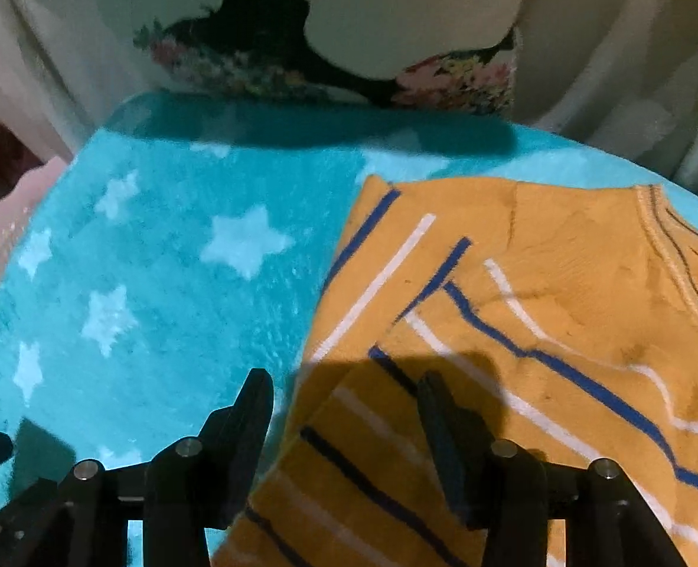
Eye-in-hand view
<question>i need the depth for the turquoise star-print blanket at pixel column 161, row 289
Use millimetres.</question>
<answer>204 millimetres</answer>
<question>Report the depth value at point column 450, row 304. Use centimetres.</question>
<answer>14.5 centimetres</answer>
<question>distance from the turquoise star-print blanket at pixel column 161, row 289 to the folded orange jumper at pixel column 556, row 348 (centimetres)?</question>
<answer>21.6 centimetres</answer>
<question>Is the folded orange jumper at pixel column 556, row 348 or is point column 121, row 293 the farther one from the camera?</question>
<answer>Point column 121, row 293</answer>
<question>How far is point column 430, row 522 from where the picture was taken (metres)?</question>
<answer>0.102 metres</answer>
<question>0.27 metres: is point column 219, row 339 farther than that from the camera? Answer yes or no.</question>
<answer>No</answer>
